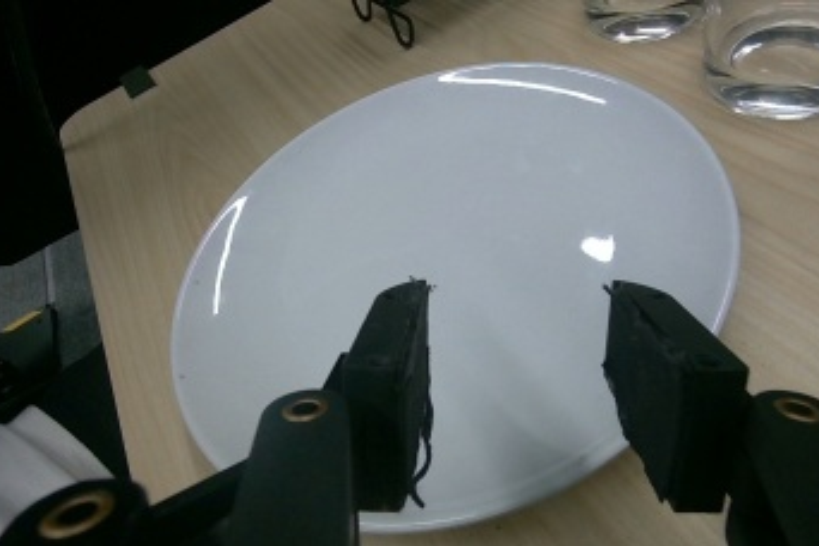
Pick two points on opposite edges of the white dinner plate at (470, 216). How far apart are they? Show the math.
Physical size ~ 19.1 cm
Edge pixels: (179, 407), (731, 186)
Size in pixels = sqrt((731 - 179)**2 + (407 - 186)**2) = 595 px
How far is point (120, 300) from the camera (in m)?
0.247
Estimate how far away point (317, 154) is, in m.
0.243
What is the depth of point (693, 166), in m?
0.177
